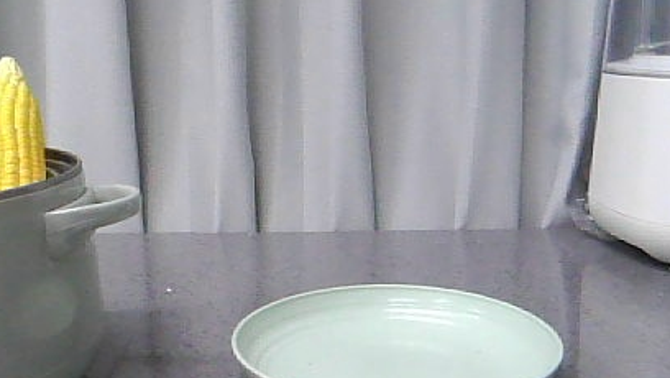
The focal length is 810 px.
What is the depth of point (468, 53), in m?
0.838
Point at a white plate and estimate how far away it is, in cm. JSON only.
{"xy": [414, 357], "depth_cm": 52.0}
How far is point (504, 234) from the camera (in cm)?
85.7
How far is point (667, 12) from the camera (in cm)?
76.6
